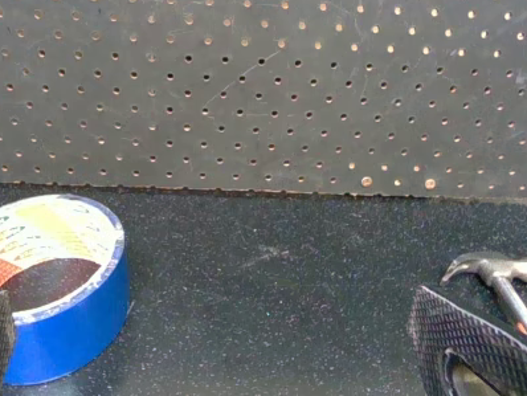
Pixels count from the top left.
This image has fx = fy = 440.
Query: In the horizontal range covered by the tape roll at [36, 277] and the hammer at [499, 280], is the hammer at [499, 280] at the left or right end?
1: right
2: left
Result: 1
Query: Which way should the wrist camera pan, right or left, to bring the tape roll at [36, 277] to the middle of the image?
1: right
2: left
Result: 2
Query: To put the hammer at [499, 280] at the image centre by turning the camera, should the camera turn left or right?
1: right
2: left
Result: 1
